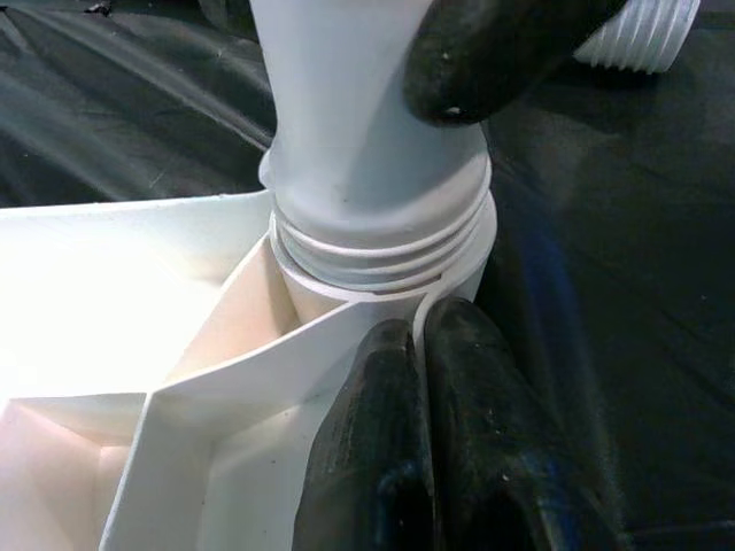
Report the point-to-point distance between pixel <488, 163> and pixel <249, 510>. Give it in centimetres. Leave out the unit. 10.6
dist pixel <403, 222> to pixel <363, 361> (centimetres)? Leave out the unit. 2.6
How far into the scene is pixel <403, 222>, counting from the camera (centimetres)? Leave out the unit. 8.4
